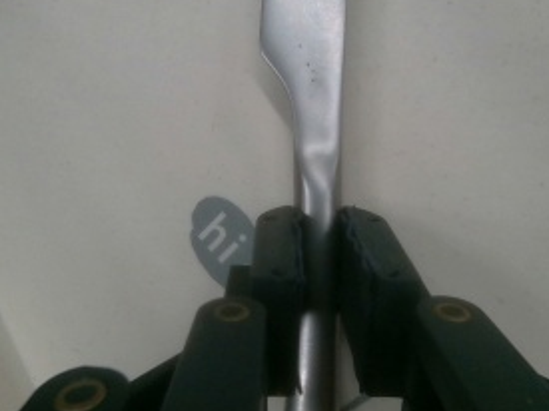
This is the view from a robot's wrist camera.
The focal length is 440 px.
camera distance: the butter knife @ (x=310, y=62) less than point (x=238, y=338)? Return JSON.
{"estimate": false}
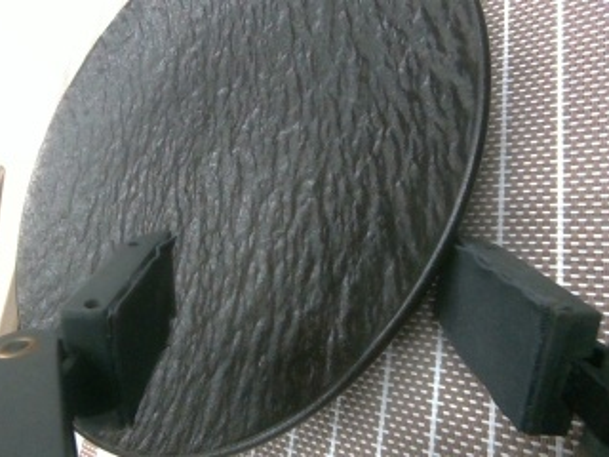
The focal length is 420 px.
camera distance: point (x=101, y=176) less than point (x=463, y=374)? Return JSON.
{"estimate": false}
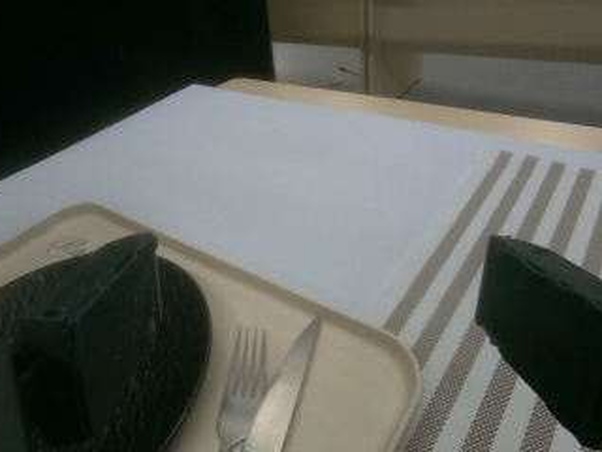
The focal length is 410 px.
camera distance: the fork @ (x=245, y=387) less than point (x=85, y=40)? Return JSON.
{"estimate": true}
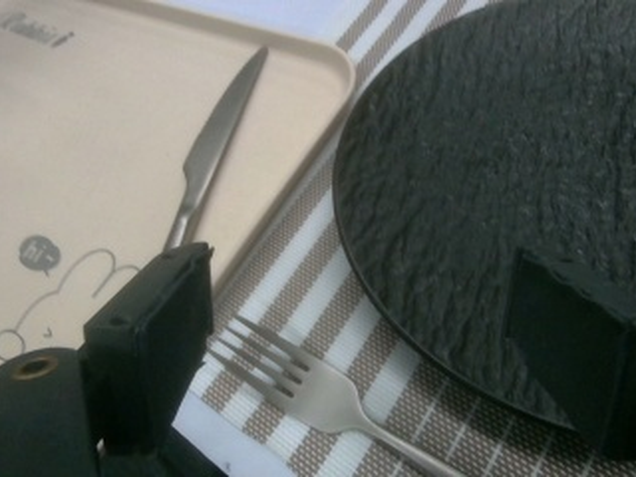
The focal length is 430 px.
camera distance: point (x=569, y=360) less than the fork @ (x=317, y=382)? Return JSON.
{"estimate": true}
